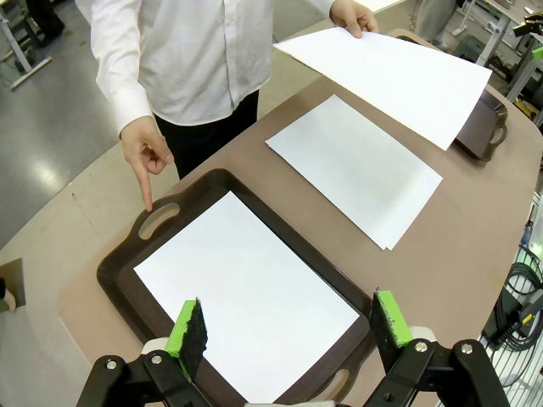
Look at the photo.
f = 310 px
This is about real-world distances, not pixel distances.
dist point (361, 179) to point (179, 12)?
Approximately 17.3 in.
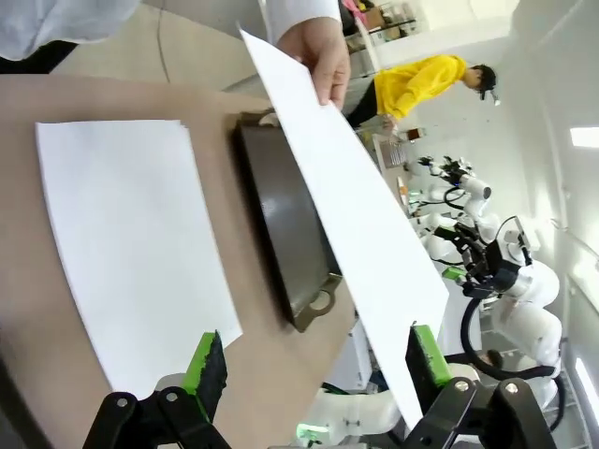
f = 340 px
dist point (150, 173) to point (93, 285)?
Approximately 5.9 in.
